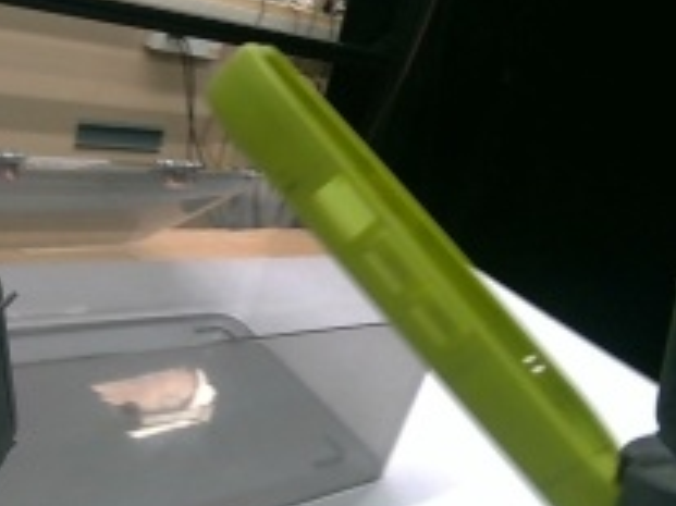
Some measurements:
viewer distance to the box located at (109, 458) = 0.234 metres
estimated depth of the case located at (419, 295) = 0.139 metres
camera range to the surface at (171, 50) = 1.524 metres
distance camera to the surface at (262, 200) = 0.435 metres
